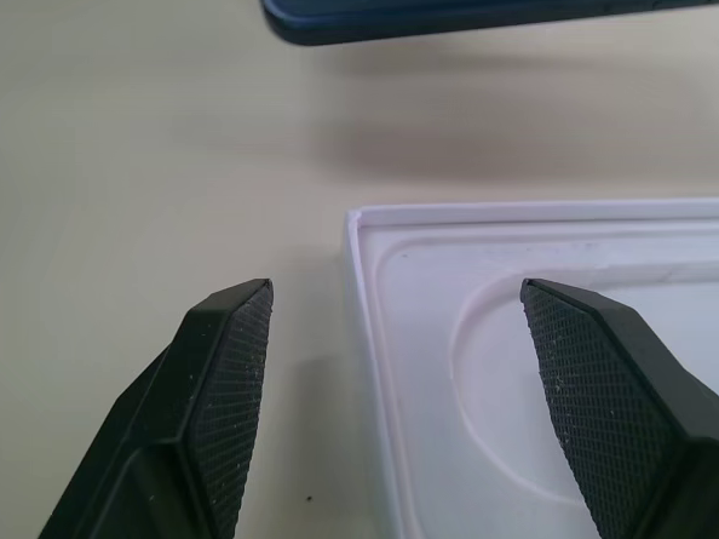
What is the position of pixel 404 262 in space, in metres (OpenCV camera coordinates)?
(0.014, -0.002, 0.147)

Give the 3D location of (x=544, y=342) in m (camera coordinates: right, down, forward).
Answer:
(0.036, 0.014, 0.095)

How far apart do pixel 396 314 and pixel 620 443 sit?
7.7 centimetres

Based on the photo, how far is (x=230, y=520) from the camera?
71mm

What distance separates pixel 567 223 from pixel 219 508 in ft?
0.452

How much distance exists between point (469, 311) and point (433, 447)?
0.135ft

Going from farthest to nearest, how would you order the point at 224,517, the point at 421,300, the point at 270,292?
the point at 421,300 > the point at 270,292 > the point at 224,517

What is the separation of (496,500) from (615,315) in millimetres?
63

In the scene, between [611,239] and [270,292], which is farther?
[611,239]

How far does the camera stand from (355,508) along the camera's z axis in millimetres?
110

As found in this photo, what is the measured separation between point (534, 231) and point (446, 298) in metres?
0.039

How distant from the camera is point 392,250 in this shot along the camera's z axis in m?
0.147

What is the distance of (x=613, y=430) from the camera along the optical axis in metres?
0.069

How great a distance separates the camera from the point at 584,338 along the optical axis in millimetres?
78

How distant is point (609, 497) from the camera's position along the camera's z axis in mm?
70

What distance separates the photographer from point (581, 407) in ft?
0.255

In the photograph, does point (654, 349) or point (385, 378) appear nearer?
point (654, 349)

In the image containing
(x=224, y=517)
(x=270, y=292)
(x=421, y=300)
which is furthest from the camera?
(x=421, y=300)

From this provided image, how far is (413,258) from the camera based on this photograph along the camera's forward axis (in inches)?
5.84

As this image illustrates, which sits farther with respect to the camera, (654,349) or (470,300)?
(470,300)

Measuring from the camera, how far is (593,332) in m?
0.075

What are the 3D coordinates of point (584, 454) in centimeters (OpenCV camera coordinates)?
(3.6, 3.0, 7.6)

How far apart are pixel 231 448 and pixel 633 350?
0.198 ft
